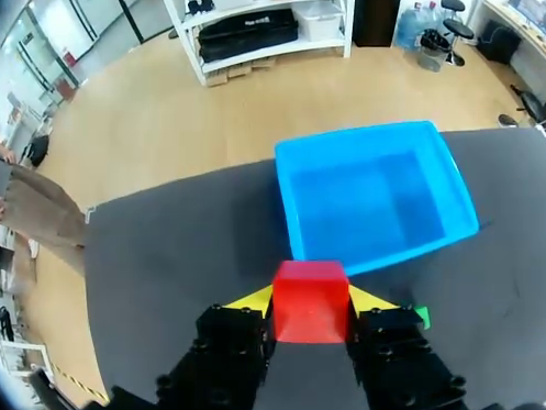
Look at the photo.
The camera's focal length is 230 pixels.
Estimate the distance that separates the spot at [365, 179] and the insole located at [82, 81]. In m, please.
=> Not in view
